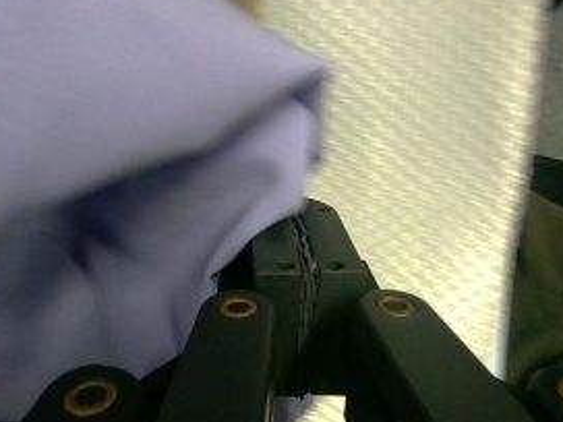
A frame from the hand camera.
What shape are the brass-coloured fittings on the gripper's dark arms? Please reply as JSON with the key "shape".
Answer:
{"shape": "round"}
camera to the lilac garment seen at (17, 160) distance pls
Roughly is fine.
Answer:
4 inches
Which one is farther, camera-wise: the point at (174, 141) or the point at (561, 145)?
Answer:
The point at (561, 145)
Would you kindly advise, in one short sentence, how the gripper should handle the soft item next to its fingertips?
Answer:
Please pinch a fold of it gently and lift slowly so that it doesn't slip or snag.
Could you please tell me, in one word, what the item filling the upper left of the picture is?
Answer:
Cloth
